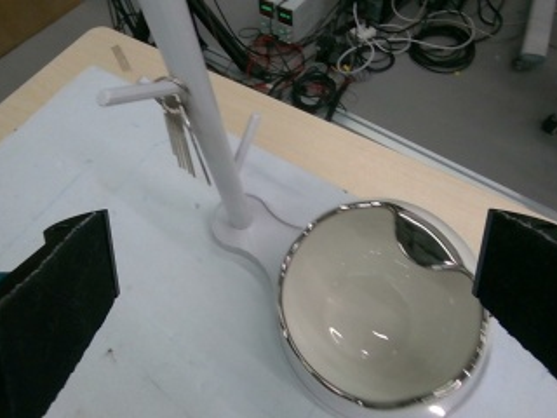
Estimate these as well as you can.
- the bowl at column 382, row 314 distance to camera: 1 ft
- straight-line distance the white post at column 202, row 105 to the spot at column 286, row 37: 4 ft
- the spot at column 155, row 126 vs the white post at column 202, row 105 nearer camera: the white post at column 202, row 105
